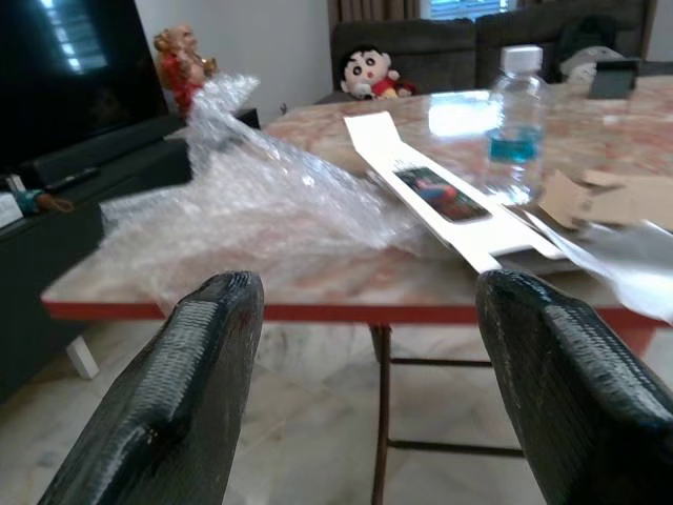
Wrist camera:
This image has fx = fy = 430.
Query: In this picture, how far from the camera is the table at pixel 315,294? Reply in plain English.
Result: It's 32.2 centimeters away.
Query: Please tell me the depth of the long white box at pixel 442,195 as seen from the camera. Reply in plain English.
Result: Looks like 36.9 centimeters.
Query: Let me know the depth of point 281,437. Reply in plain English.
Result: Estimated at 106.4 centimeters.
Query: i need the depth for point 116,385
Reply in plain English.
Result: I'd estimate 6.1 centimeters.
Query: closer to camera: point 230,432 or point 606,185? Reply in plain English.
Result: Point 230,432 is closest.
Query: If I'm looking through this camera, how far away is point 628,176? Reply in plain English.
Result: Its depth is about 45.2 centimeters.
Query: Work out how far point 537,113 is from the camera's viewpoint. Reply in plain English.
Result: Somewhere near 38.2 centimeters.
